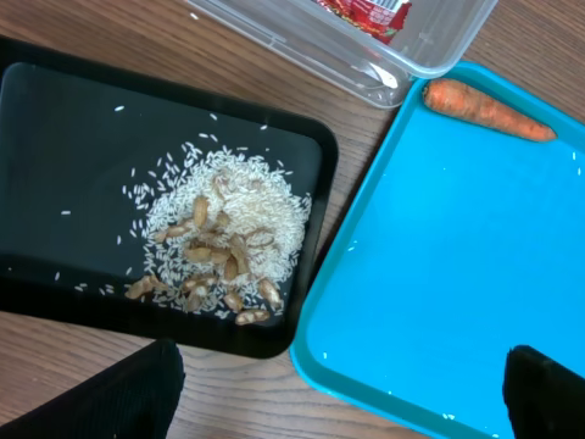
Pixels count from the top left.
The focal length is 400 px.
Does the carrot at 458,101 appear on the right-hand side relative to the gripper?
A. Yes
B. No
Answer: A
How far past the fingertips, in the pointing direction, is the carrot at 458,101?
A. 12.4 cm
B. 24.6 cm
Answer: B
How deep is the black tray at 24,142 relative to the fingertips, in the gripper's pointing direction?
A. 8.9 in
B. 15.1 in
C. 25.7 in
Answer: A
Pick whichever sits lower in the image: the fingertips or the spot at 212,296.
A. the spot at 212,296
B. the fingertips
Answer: B
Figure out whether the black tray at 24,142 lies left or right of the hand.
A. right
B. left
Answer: B
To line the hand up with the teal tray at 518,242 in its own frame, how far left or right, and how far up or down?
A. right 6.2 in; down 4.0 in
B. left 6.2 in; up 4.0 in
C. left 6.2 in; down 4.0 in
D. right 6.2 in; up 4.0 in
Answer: A
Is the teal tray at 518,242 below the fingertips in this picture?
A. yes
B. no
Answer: B
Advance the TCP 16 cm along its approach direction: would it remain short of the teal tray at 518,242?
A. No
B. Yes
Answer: B
